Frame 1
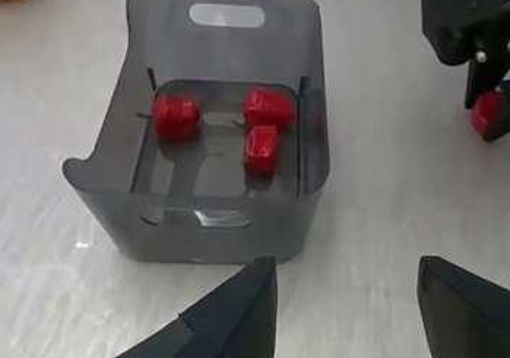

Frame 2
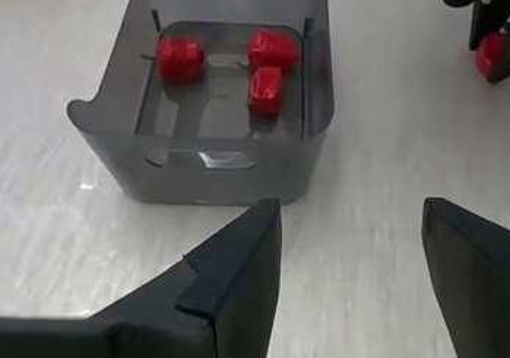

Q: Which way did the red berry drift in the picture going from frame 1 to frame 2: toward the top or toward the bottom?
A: Toward the top
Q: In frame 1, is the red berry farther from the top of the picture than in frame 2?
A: Yes
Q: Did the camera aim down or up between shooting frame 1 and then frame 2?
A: Down
